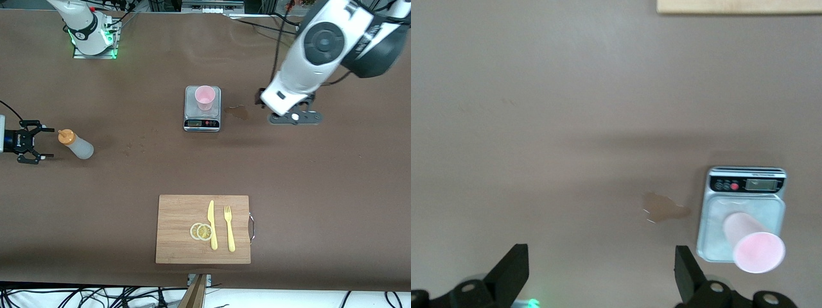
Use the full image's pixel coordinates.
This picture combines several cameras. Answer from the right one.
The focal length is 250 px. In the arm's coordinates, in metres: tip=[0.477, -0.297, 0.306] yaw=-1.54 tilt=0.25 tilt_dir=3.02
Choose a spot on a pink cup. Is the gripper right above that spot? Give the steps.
Pink cup: at (754, 243)
Going straight down, the gripper lands at: (618, 135)
Gap right in the picture ≈ 0.216 m
Gap up in the picture ≈ -0.151 m
Picture right, in the arm's axes = (cos(yaw), sin(yaw)) = (cos(-1.54), sin(-1.54)) = (0.031, -1.000)
Picture up, in the arm's axes = (-sin(yaw), cos(yaw)) = (1.000, 0.031)
Move = gap right · picture right + gap up · picture up = 0.216 · (0.031, -1.000) + (-0.151) · (1.000, 0.031) = (-0.144, -0.221) m
Goal = tip + move = (0.477, -0.297) + (-0.144, -0.221) = (0.333, -0.518) m
Length of the move = √((-0.144)² + (-0.221)²) = 0.264 m
Lined up (within 0.02 m)? 0.264 ≥ 0.02, so no
